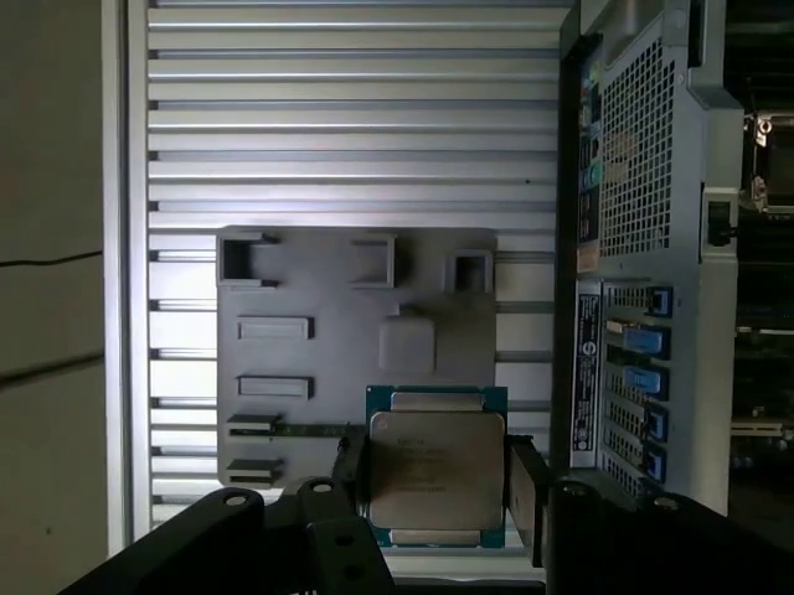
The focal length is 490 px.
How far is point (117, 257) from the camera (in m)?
0.389
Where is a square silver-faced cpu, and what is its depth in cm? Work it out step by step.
Pixel: (437, 480)
Edge pixels: (371, 471), (503, 471)
Apparent span = 503 - 371 = 132 px
Physical span ≈ 4.2 cm
Depth = focal length · physical span / apparent span = 490 · 4.2 / 132 = 15.6 cm
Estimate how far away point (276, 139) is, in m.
0.385
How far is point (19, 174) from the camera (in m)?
1.214
